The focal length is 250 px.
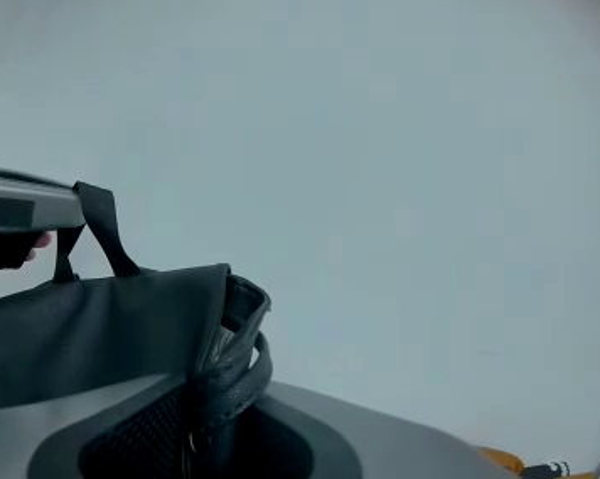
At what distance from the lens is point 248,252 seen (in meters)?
0.57

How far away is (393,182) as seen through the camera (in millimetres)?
590

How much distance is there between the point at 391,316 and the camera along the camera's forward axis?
0.59m

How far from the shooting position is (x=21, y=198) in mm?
103

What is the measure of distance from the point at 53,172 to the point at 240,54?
64.2 cm

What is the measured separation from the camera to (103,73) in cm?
53.1

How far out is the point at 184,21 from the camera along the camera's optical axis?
55.4 cm

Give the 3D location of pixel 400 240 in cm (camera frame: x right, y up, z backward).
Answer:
(22.3, 0.0, -59.1)

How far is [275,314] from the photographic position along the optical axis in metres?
0.57

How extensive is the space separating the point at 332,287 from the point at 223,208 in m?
0.31

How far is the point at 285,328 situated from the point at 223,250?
232 mm

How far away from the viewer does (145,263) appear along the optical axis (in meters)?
0.55

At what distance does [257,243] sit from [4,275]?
92.5 centimetres

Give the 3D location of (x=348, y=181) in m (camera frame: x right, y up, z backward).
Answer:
(0.108, 0.127, -0.584)

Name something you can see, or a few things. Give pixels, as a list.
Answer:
- padded shoulder strap (243, 383)
